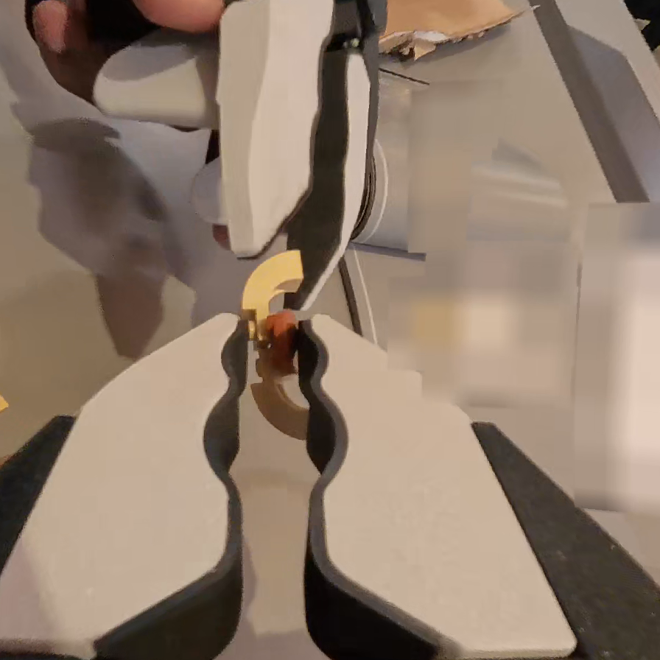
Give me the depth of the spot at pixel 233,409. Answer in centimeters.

Around 9.9 centimeters.

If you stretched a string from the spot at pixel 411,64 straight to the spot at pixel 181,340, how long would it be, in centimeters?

Estimated: 36.6 centimeters.

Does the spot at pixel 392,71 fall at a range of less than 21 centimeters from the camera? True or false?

false

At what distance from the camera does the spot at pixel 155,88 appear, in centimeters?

It's roughly 14.9 centimeters from the lens.

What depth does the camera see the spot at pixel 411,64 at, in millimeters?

Around 420 millimeters.

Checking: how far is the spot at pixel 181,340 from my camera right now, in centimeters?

Maybe 11.2 centimeters.

